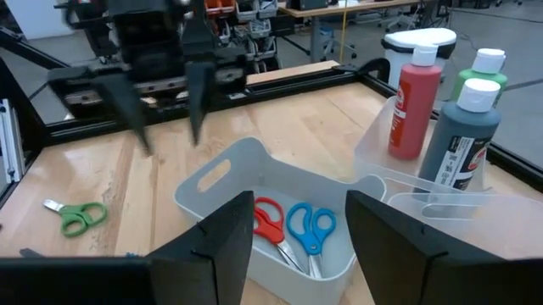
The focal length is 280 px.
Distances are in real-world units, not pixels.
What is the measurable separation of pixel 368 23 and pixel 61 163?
495.9 cm

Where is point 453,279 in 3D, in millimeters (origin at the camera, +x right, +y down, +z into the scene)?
(34, 24, 52)

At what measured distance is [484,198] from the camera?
9.81 inches

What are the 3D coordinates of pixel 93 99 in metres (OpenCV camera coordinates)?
(-0.163, -0.050, 0.249)

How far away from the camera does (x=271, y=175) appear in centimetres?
37.4

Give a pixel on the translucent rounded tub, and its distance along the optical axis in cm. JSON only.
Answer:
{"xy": [288, 184], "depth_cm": 36.3}

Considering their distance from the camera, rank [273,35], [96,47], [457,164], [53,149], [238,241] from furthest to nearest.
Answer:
[96,47], [273,35], [53,149], [457,164], [238,241]

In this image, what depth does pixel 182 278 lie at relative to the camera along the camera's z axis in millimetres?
44

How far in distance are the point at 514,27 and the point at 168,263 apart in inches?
209.42

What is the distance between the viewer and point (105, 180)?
44.5 centimetres

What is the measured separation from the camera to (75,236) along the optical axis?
353 mm

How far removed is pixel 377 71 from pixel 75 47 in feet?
15.635

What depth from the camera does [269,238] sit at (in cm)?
32.1

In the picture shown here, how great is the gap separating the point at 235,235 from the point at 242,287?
2.3 centimetres

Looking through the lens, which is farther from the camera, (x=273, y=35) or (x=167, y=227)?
(x=273, y=35)

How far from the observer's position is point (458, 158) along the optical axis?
269 mm

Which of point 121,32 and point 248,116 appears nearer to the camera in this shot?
point 121,32

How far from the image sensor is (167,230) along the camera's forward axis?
1.153 ft
